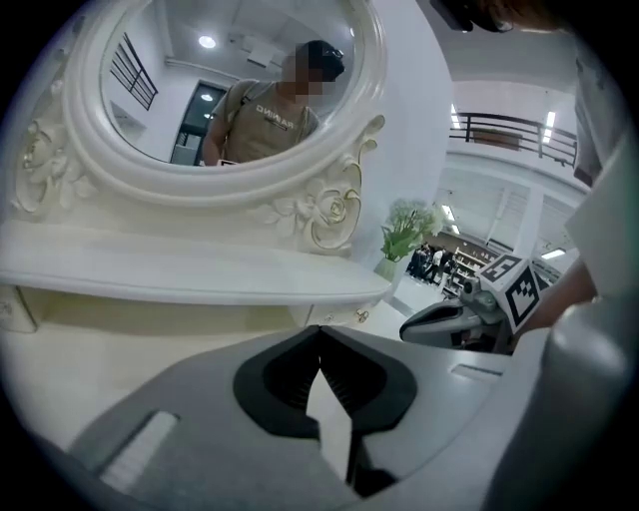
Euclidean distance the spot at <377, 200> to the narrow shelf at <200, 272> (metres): 0.398
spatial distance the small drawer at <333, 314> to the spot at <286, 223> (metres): 0.168
